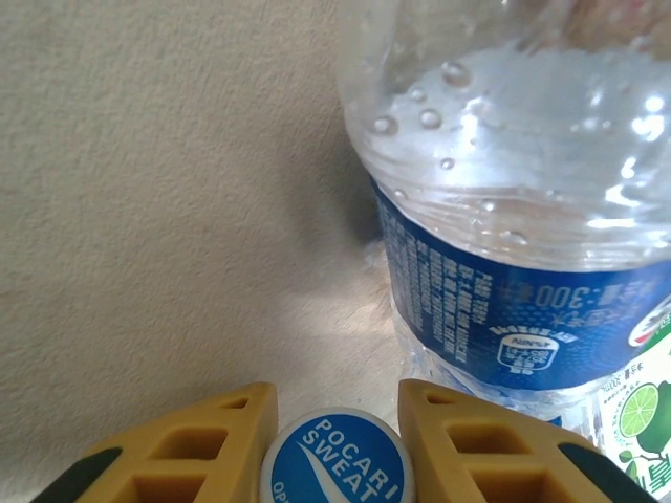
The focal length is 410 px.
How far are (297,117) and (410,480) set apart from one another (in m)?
0.068

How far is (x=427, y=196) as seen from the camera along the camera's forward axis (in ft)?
0.198

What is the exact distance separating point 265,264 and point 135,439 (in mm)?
39

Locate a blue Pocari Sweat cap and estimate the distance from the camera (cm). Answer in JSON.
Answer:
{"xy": [337, 465], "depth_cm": 7.0}

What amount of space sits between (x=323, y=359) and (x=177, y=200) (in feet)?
0.208

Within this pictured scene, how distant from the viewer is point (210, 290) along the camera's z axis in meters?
0.082

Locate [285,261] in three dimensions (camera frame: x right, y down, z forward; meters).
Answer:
(-0.010, 0.003, 0.091)

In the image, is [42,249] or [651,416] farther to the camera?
[651,416]

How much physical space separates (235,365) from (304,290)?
0.023 meters

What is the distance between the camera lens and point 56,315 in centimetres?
6.5

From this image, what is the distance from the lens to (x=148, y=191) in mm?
66

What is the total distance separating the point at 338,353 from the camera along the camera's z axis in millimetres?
117

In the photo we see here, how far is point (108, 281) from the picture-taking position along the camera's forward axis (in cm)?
6.8

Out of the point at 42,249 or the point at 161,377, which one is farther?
the point at 161,377

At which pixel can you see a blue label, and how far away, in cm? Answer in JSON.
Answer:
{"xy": [514, 323], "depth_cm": 6.3}

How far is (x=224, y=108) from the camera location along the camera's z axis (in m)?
0.069

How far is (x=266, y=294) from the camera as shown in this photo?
0.091 metres

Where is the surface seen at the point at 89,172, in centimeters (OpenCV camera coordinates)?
(-3.6, -1.1, 6.0)
